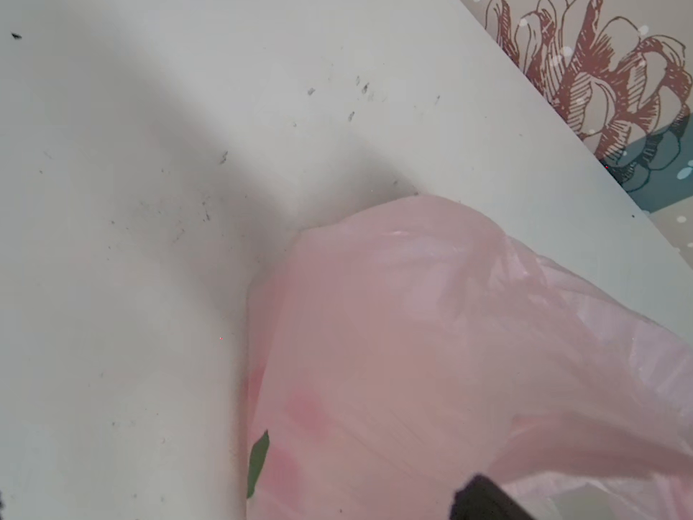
I'd like the distance from the camera to the surface at (403, 107).
1) 45.5 cm 2) 24.1 cm
Answer: 1
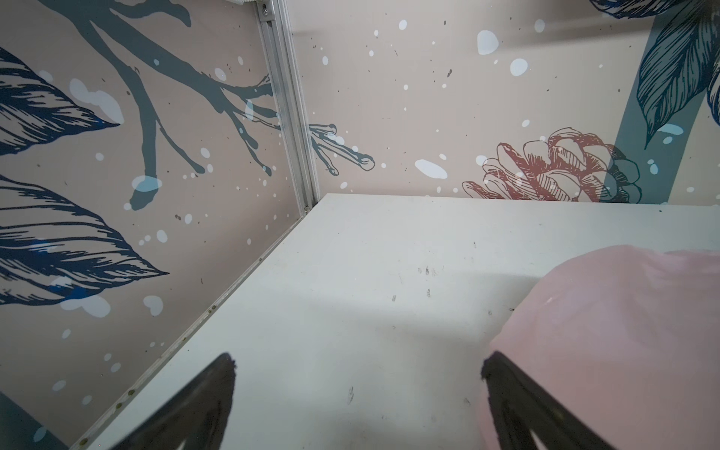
I'd like the distance from the camera to the surface at (128, 230).
1) 27.7 cm 2) 17.6 cm
Answer: 1
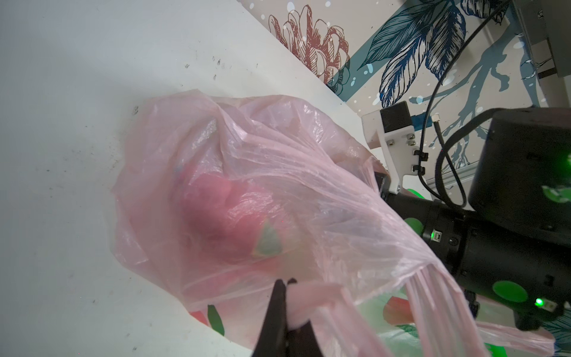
I'd like the distance from the camera to the surface at (84, 343).
1) 2.0 cm 2) 14.0 cm 3) 7.3 cm 4) 3.8 cm
Answer: 2
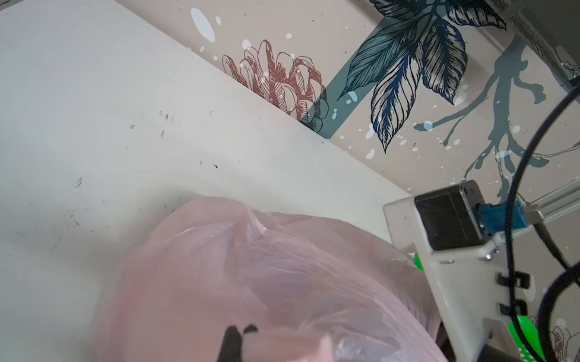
I'd like the distance from the camera to the surface at (125, 36).
1) 44.1 cm 2) 30.3 cm 3) 20.8 cm
Answer: 1
